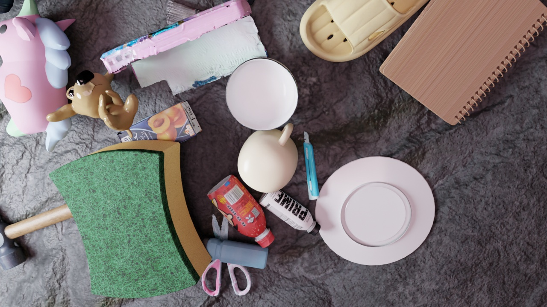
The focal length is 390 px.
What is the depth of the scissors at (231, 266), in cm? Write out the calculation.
Edge pixels: (227, 220), (214, 296)
Actual span parallel to the image plane ~ 14.5 cm
Span in pixels = sqrt((227 - 214)**2 + (296 - 220)**2) = 77 px
Distance = focal length * actual span / span in pixels = 390 * 14.5 / 77 = 73.4 cm
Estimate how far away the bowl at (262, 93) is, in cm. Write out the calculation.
Edge pixels: (225, 95), (298, 95)
Actual span parallel to the image plane ~ 11.7 cm
Span in pixels = 298 - 225 = 73 px
Distance = focal length * actual span / span in pixels = 390 * 11.7 / 73 = 62.5 cm
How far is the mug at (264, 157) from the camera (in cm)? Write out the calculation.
Edge pixels: (268, 130), (268, 193)
Actual span parallel to the image plane ~ 10.2 cm
Span in pixels = 193 - 130 = 63 px
Distance = focal length * actual span / span in pixels = 390 * 10.2 / 63 = 63.1 cm
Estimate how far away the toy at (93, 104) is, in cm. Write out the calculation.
Edge pixels: (46, 117), (132, 134)
Actual span parallel to the image plane ~ 13.6 cm
Span in pixels = sqrt((132 - 46)**2 + (134 - 117)**2) = 88 px
Distance = focal length * actual span / span in pixels = 390 * 13.6 / 88 = 60.3 cm
